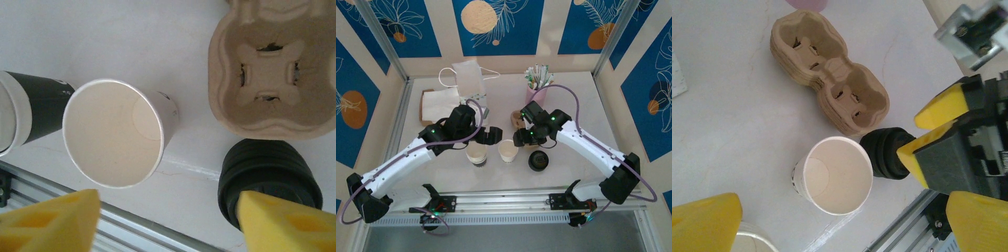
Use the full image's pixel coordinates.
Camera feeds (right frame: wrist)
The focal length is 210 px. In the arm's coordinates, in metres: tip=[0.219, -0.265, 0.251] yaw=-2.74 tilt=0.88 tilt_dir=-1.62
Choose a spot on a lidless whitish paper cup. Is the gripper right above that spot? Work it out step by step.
Lidless whitish paper cup: pixel (835, 176)
Going straight down, the gripper lands at: (766, 197)
Offset right in the picture ≈ 0.097 m
Offset up in the picture ≈ 0.032 m
Picture right, in the arm's axes = (cos(yaw), sin(yaw)) = (cos(-2.74), sin(-2.74)) = (-0.920, -0.391)
Picture up, in the arm's axes = (-sin(yaw), cos(yaw)) = (0.391, -0.920)
Move = offset right × picture right + offset up × picture up = 0.097 × (-0.920, -0.391) + 0.032 × (0.391, -0.920) = (-0.077, -0.067) m
New position = tip + move = (0.219, -0.265) + (-0.077, -0.067) = (0.142, -0.332) m
Distance to move = √((-0.077)² + (-0.067)²) = 0.102 m
Lined up (within 0.02 m)? 0.102 ≥ 0.02, so no
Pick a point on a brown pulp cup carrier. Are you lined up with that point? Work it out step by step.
Brown pulp cup carrier: pixel (829, 73)
Going straight down, the gripper lands at: (766, 197)
Offset right in the picture ≈ 0.061 m
Offset up in the picture ≈ 0.175 m
Picture right, in the arm's axes = (cos(yaw), sin(yaw)) = (cos(-2.74), sin(-2.74)) = (-0.920, -0.391)
Picture up, in the arm's axes = (-sin(yaw), cos(yaw)) = (0.391, -0.920)
Move = offset right × picture right + offset up × picture up = 0.061 × (-0.920, -0.391) + 0.175 × (0.391, -0.920) = (0.012, -0.185) m
New position = tip + move = (0.219, -0.265) + (0.012, -0.185) = (0.231, -0.450) m
Distance to move = √(0.012² + (-0.185)²) = 0.185 m
Lined up (within 0.02 m)? 0.185 ≥ 0.02, so no
